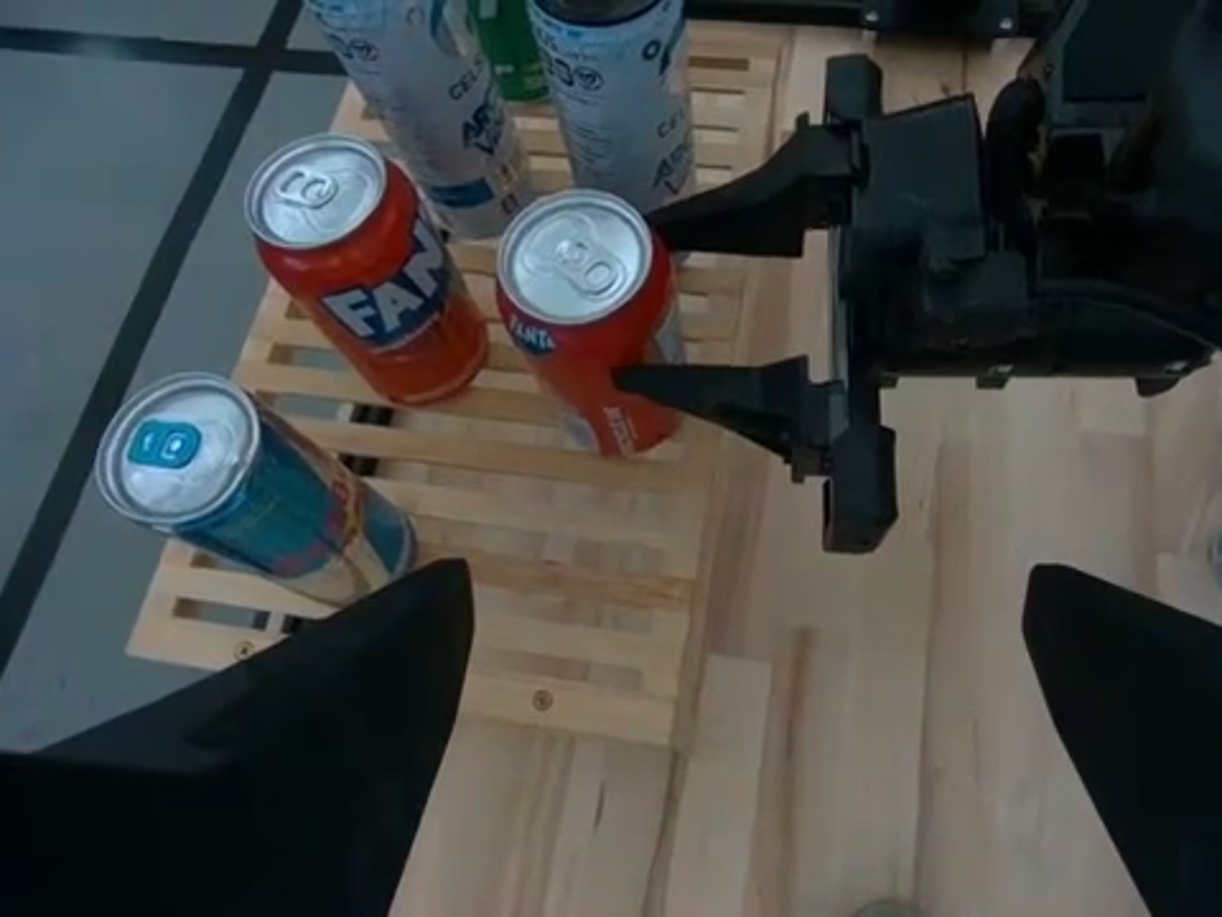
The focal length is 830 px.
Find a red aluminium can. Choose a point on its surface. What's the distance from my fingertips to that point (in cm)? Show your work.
Where the fingertips would meet: pixel (771, 611), depth ≈ 11.0 cm
Red aluminium can: pixel (347, 240), depth ≈ 29.8 cm
Ahead = object depth - fingertip depth = 29.8 - 11.0 = 18.8 cm
Right of the fingertips ≈ -13.6 cm
Down from the fingertips ≈ -10.1 cm
Straight-line distance = √(ahead² + right² + down²) = √(18.8² + (-13.6)² + (-10.1)²) = 25.3 cm
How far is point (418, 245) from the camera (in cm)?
32.3
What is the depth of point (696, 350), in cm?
40.7
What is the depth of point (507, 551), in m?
0.375
